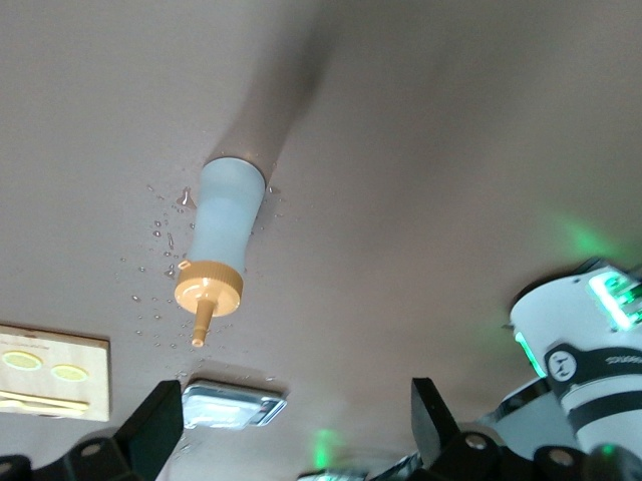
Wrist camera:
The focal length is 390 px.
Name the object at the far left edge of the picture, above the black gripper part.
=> It is a flat, light-coloured board with two yellow ovals and a thin stick-like piece on it.
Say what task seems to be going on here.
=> A robot seems to be working with objects on a tabletop, perhaps about to pick one up, but the exact task isn't clear.
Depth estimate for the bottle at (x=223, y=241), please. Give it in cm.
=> 33.4 centimetres
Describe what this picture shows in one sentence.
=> A pale blue squeeze bottle with an orange nozzle cap lies on a grey surface among scattered water droplets, with a small clear-lidded container, a light board with two yellow ovals, black gripper parts and a white robot with green lights around it.
